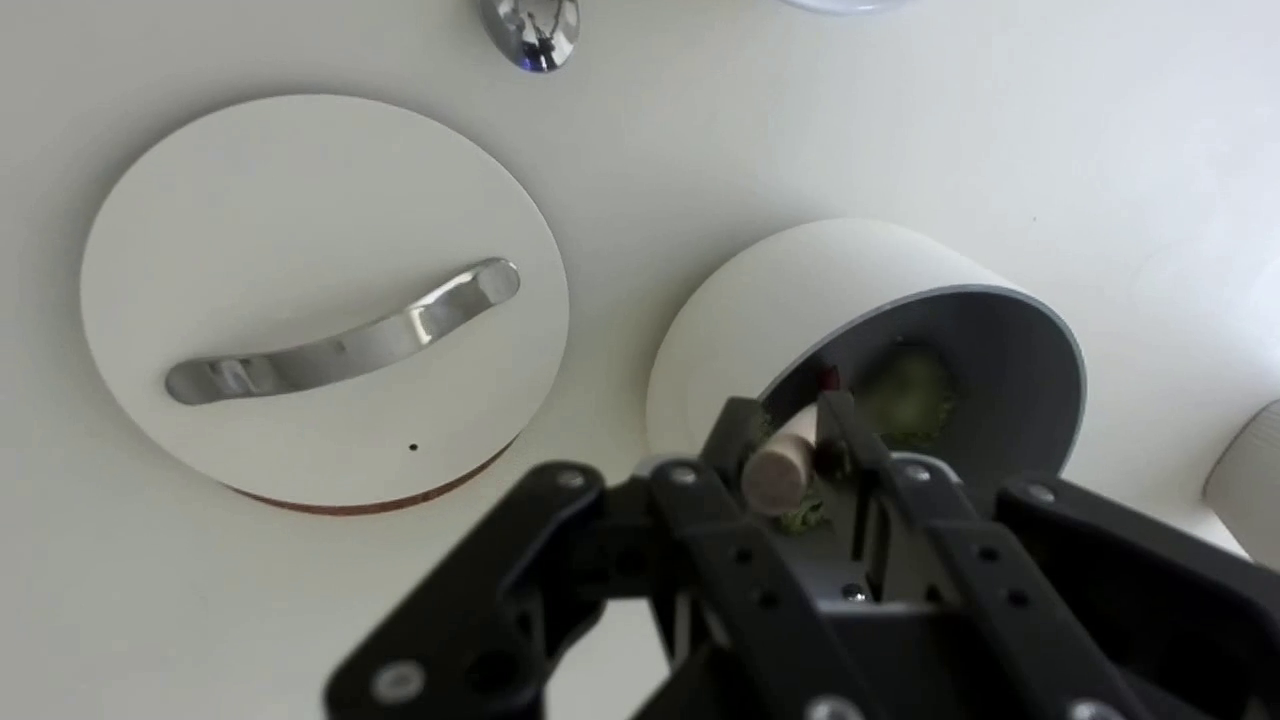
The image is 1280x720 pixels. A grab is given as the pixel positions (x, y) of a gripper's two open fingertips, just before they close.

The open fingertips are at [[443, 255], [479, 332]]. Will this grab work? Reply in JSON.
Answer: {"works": false, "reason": "off_balance"}

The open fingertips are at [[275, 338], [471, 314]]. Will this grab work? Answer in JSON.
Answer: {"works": false, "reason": "too_narrow"}

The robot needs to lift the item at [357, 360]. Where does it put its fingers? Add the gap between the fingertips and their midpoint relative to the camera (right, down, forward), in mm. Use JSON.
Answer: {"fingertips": [[322, 273], [356, 391]], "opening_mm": 61, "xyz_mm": [-139, -12, 334]}

